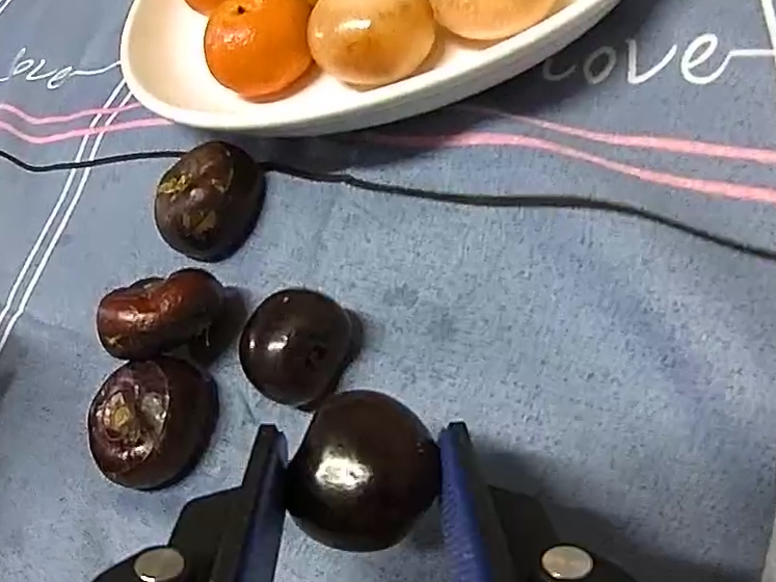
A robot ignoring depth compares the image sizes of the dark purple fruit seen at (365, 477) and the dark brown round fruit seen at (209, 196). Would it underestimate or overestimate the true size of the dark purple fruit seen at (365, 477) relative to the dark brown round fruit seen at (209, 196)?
Overestimate.
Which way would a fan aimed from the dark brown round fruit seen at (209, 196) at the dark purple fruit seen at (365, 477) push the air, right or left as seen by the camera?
Right.
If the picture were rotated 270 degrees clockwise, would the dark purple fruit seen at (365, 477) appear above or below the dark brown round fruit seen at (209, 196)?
Above.
